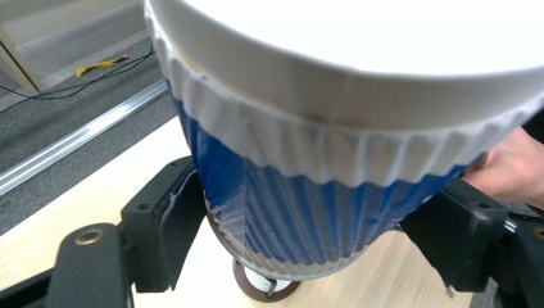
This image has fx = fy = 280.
Give the depth of the surface at x=80, y=146 relative to the camera. In m, please.
Around 1.21 meters.
how far away is the surface at x=116, y=194 from the camera in this shot
In m, please.
Approximately 0.46 meters.
What's the camera's distance to the surface at x=85, y=21 in m?
The surface at x=85, y=21 sits about 1.49 meters away.
Check: the surface at x=68, y=68 nearer than 3 meters to camera?
Yep.
In this picture, how far from the camera is the surface at x=191, y=293 in m?
Maybe 0.39 meters.
